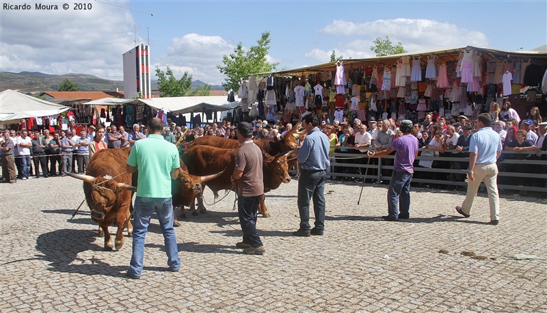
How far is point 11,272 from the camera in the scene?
250 inches

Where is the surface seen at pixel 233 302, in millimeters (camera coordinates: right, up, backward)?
(-445, -1623, -5148)

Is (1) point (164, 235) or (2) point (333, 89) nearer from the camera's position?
(1) point (164, 235)

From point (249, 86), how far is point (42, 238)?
14.5m

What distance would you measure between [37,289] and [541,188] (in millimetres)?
10624

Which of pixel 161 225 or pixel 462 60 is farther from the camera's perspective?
pixel 462 60

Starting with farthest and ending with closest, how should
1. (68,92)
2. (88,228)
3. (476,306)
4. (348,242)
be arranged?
(68,92) > (88,228) > (348,242) > (476,306)

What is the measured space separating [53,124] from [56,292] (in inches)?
995

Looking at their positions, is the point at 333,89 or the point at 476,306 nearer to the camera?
the point at 476,306

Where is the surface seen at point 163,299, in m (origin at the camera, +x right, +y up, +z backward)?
(-1.24, -1.62, -5.25)

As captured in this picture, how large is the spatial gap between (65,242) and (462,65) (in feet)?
39.3

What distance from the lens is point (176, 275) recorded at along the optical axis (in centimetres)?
611

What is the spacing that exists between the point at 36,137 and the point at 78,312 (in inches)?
603

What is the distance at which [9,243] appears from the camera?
7891 mm

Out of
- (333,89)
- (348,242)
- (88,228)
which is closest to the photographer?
(348,242)

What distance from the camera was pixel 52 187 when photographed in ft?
49.0

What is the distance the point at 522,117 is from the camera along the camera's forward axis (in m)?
14.6

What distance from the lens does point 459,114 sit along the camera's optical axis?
1533 cm

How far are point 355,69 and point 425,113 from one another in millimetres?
3206

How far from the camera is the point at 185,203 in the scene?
7.57m

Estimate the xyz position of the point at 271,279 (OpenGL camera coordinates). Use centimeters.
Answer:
(-3, -157, -591)

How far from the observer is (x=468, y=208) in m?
8.99

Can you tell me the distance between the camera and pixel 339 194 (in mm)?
12258
